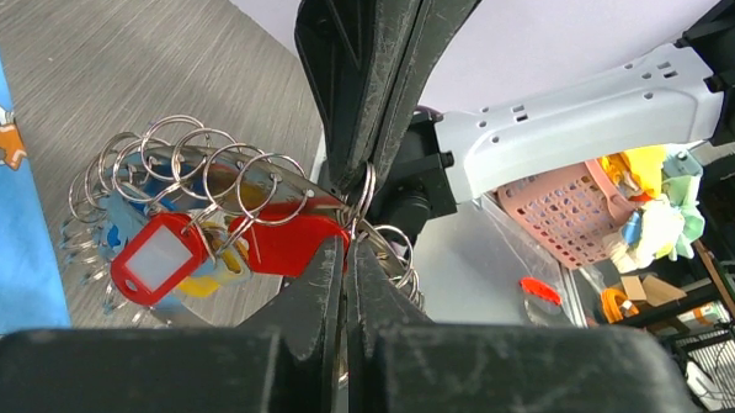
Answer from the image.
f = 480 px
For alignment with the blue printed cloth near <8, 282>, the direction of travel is left.
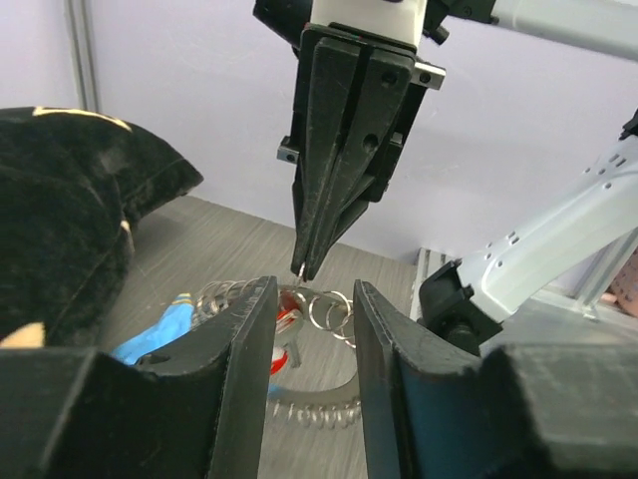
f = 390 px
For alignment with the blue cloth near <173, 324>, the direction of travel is left.
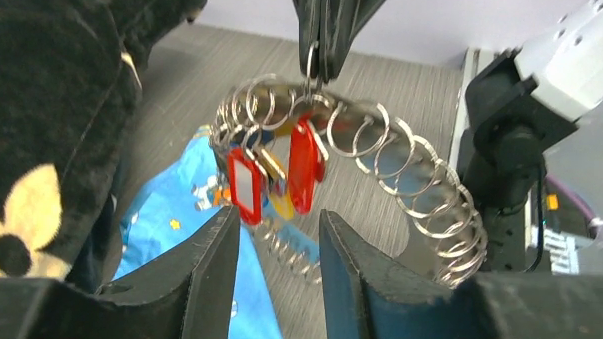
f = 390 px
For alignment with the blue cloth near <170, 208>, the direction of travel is left.
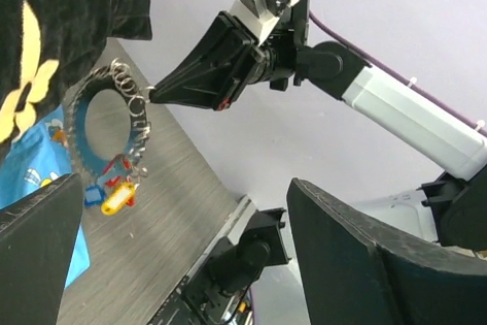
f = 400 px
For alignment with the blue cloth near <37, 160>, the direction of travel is left.
